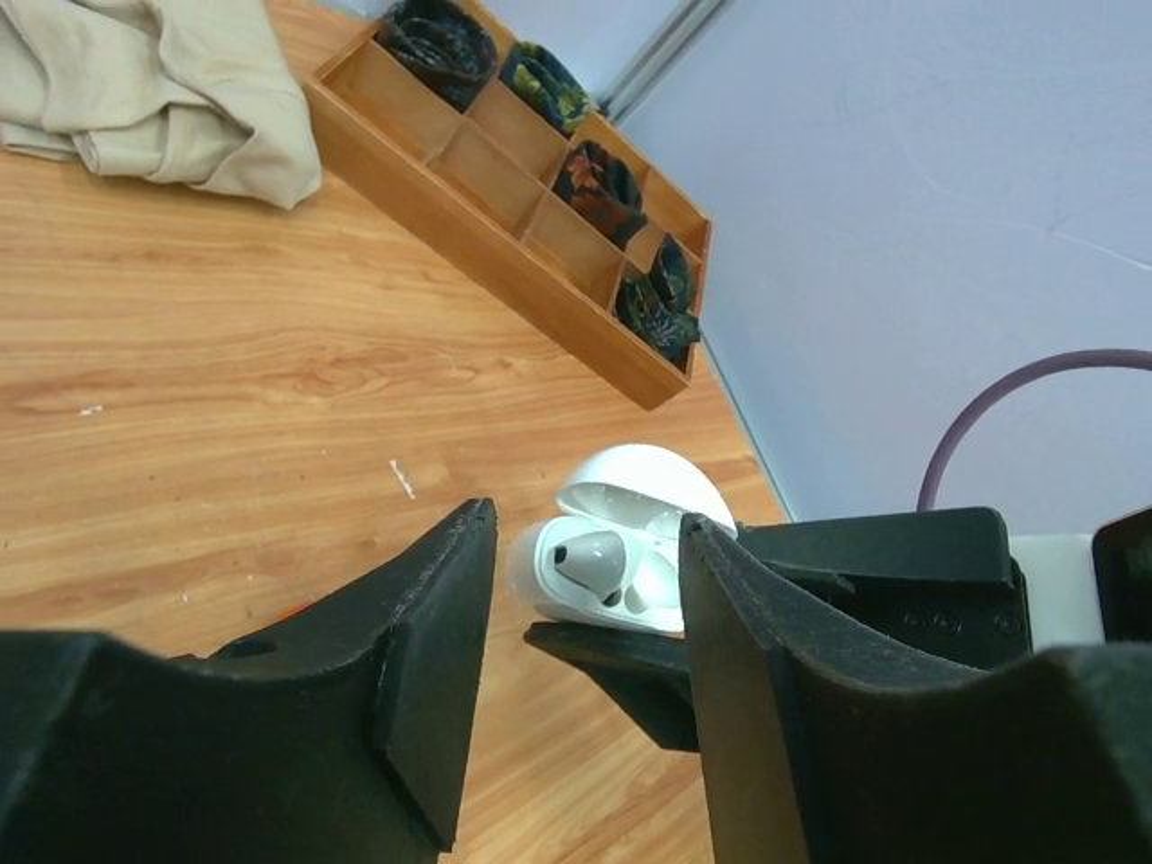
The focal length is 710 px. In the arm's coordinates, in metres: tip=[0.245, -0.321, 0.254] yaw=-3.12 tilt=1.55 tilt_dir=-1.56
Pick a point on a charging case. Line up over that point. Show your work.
Charging case: at (634, 494)
Spot straight below the gripper: (563, 538)
Gap right in the image ~ 0.008 m
Gap up in the image ~ 0.009 m
Image right, in the arm's axes = (cos(yaw), sin(yaw)) = (cos(-3.12), sin(-3.12)) = (-1.000, -0.022)
Image up, in the arm's axes = (-sin(yaw), cos(yaw)) = (0.022, -1.000)
Move = gap right * image right + gap up * image up = 0.008 * (-1.000, -0.022) + 0.009 * (0.022, -1.000) = (-0.008, -0.009) m
Target = tip + move = (0.245, -0.321) + (-0.008, -0.009) = (0.237, -0.330) m
Length of the move = sqrt((-0.008)**2 + (-0.009)**2) = 0.012 m
Lined up already (within 0.02 m)? 0.012 < 0.02, so yes
